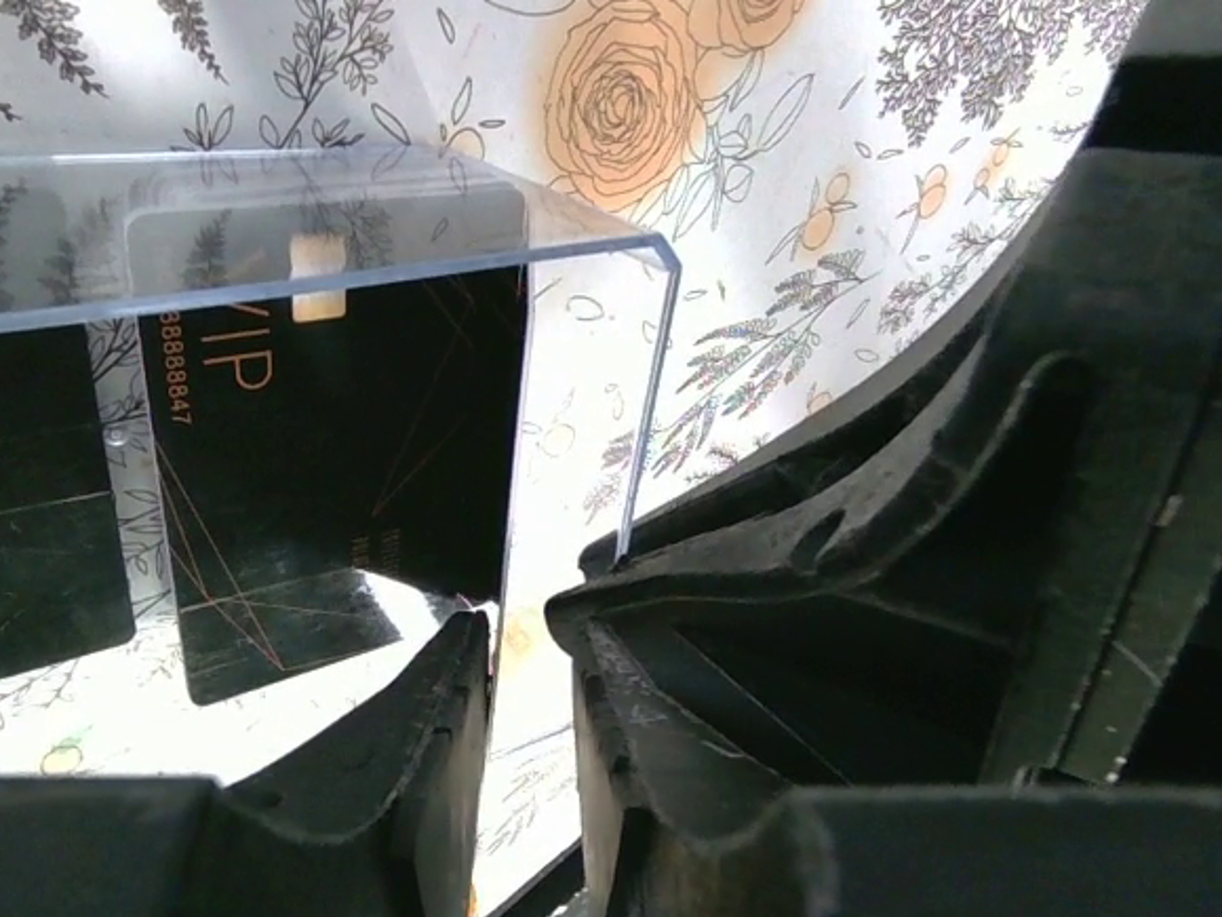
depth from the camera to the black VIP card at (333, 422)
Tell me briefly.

Looks like 14.7 centimeters.

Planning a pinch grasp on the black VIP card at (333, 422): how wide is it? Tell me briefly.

Roughly 6.2 centimeters.

